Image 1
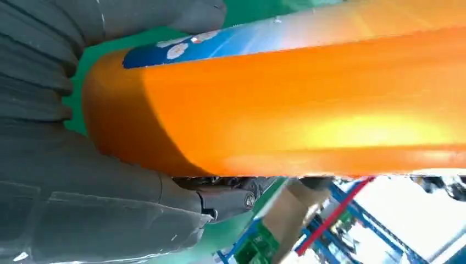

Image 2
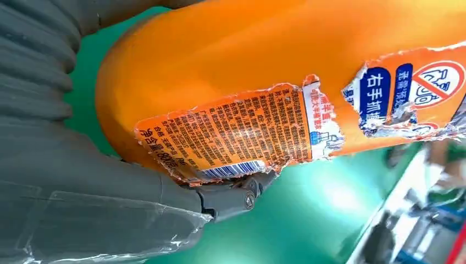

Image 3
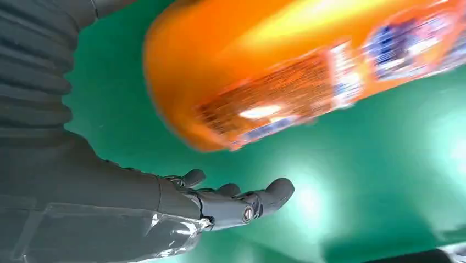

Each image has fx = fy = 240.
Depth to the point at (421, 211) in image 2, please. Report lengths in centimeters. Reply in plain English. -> Its depth is about 74.4 cm.
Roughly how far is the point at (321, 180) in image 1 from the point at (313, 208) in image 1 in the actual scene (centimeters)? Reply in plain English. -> 15.1 cm
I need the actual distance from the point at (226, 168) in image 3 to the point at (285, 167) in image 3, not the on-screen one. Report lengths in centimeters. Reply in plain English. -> It's about 6.3 cm.
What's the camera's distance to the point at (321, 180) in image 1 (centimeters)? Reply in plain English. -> It's 71.6 cm away.
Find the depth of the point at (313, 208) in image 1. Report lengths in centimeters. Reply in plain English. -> 81.3 cm from the camera.
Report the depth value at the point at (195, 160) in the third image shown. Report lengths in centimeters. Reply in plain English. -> 25.4 cm.
